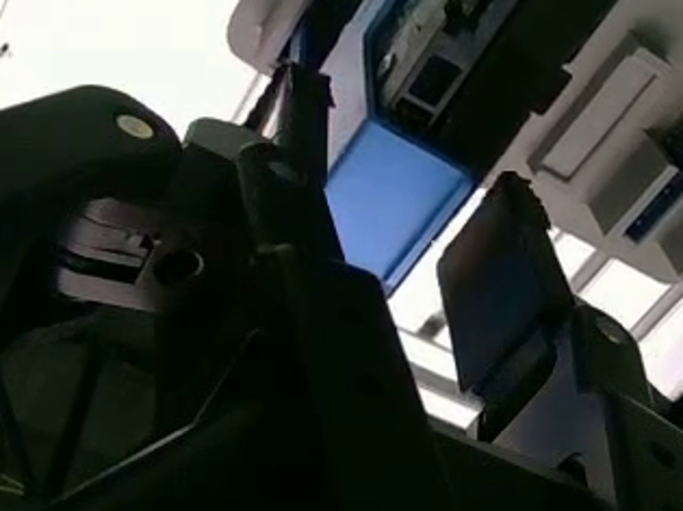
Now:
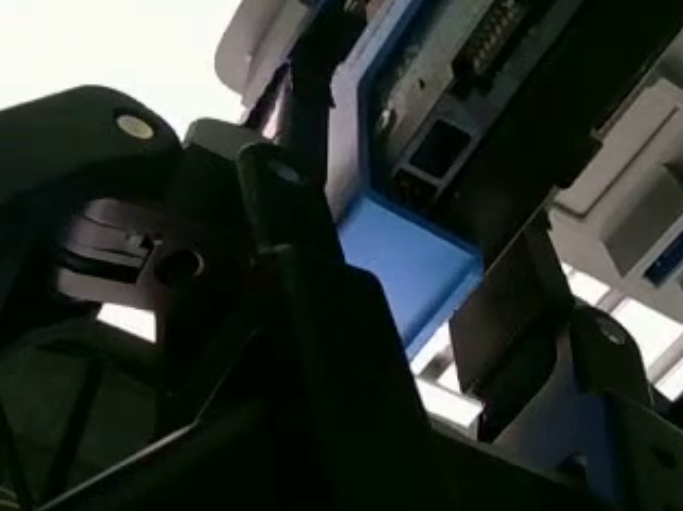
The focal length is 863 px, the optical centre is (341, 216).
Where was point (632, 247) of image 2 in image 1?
[613, 209]
